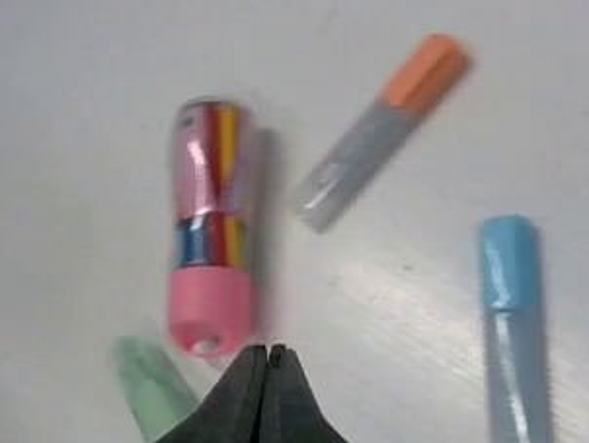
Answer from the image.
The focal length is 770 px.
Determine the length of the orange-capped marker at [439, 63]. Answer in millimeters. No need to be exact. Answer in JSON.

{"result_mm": 116}

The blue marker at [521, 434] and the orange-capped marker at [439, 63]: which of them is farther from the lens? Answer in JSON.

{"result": "orange-capped marker"}

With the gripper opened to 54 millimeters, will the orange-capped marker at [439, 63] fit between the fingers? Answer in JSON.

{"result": true}

